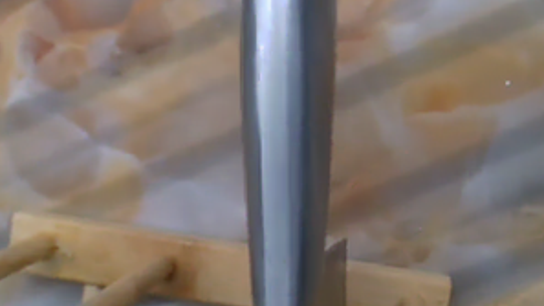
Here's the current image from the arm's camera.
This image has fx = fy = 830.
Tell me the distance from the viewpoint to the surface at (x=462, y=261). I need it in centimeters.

29.5 cm

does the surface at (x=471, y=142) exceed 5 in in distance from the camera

yes

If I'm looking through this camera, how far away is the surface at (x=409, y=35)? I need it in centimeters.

29.3 cm

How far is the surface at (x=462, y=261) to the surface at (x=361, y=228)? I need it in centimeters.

3.8 cm

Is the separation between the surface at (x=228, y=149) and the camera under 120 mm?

no

